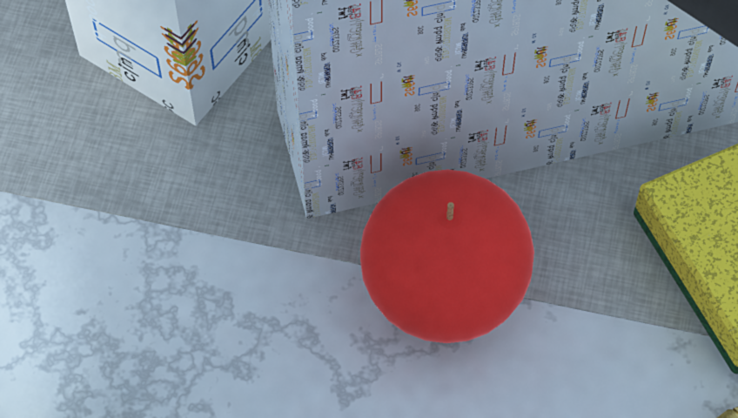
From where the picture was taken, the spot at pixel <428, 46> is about 68.4 centimeters away.
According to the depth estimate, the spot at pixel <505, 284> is 70.6 centimeters from the camera.
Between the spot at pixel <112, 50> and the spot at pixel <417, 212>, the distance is 17.7 centimeters.
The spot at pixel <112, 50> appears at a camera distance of 79.3 centimeters.
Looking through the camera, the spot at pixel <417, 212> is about 70.6 centimeters away.
